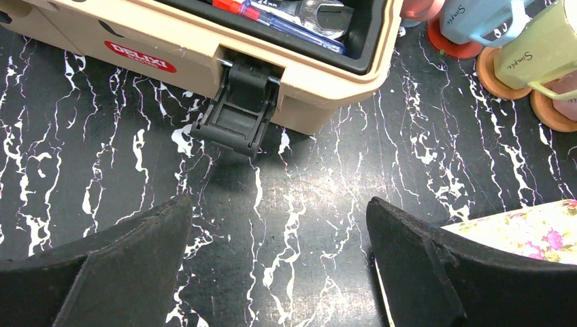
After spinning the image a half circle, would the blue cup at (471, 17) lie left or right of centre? left
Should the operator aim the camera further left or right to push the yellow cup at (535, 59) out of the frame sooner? left
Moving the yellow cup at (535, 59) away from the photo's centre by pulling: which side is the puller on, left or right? right
